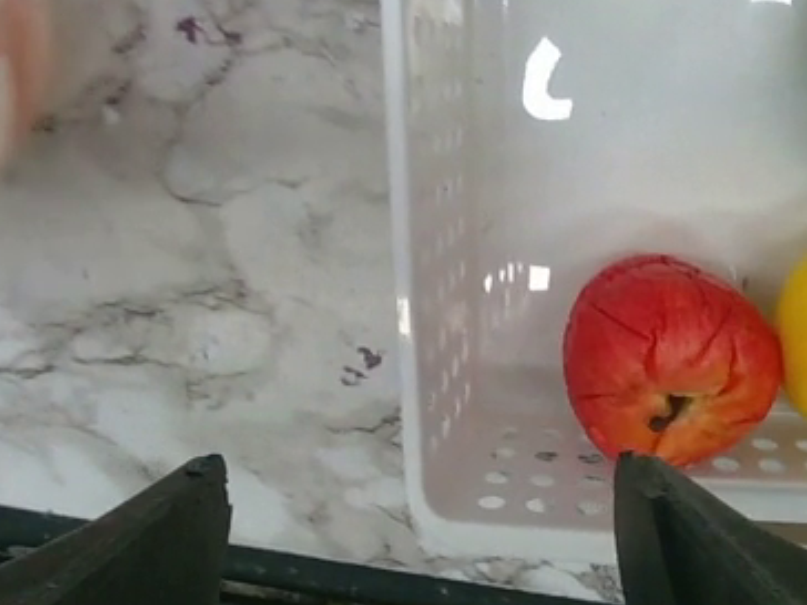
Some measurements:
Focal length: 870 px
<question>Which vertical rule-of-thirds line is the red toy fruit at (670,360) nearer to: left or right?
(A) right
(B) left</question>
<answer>A</answer>
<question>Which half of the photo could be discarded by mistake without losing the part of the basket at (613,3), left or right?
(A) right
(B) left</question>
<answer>B</answer>
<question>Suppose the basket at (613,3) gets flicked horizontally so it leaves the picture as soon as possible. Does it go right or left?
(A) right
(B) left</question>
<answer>A</answer>
